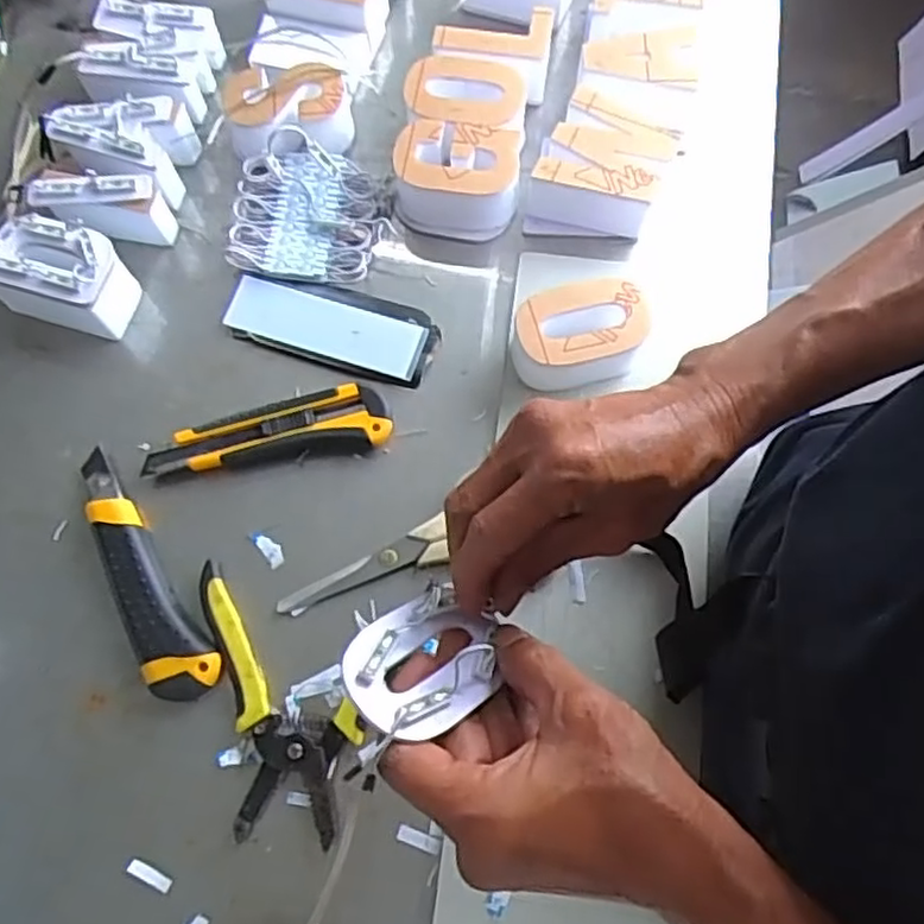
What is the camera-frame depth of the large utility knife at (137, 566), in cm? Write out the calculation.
Edges: (81, 467), (207, 692)
Real size across the view ≈ 15.7 cm
Size in pixels = √((207 − 81)² + (692 − 467)²) = 258 px
Focal length ≈ 790 px
Distance = focal length × real size ÷ size in pixels = 790 × 15.7 ÷ 258 = 48.1 cm
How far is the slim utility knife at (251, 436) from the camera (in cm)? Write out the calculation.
Edges: (146, 455), (393, 422)
Real size across the view ≈ 16.1 cm
Size in pixels = √((393 − 146)² + (455 − 422)²) = 249 px
Distance = focal length × real size ÷ size in pixels = 790 × 16.1 ÷ 249 = 51.1 cm
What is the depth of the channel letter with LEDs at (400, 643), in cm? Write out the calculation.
Edges: (358, 712), (496, 622)
Real size across the view ≈ 6.9 cm
Size in pixels = √((496 − 358)² + (712 − 622)²) = 165 px
Distance = focal length × real size ÷ size in pixels = 790 × 6.9 ÷ 165 = 33.0 cm
